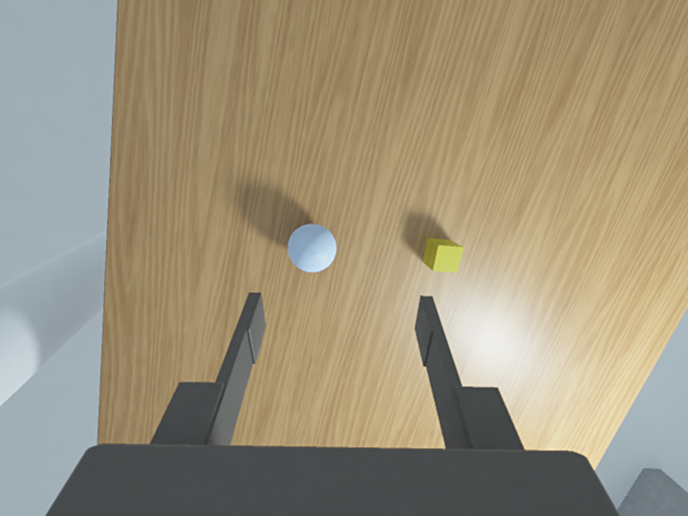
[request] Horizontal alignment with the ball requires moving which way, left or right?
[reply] The ball? left.
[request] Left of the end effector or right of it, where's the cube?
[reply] For the cube, it's right.
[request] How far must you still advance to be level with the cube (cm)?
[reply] 13.6 cm forward.
